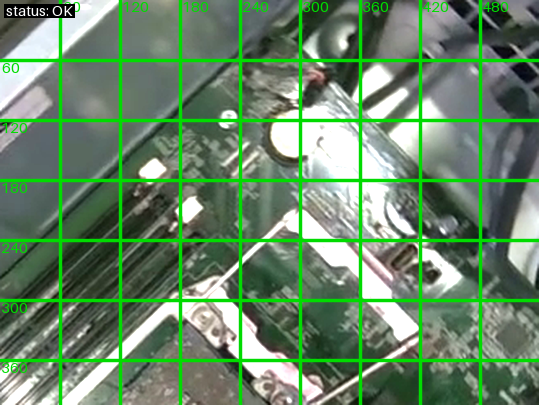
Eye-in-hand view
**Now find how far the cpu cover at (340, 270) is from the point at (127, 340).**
I'd say 9.1 cm.

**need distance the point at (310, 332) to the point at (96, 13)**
I'd say 17.7 cm.

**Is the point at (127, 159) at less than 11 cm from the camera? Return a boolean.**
false

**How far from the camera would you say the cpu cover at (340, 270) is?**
It's about 27.0 cm away.

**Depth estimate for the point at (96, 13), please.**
I'd estimate 11.8 cm.

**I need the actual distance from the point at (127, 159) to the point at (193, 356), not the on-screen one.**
8.4 cm

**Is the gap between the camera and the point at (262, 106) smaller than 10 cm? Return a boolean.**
false

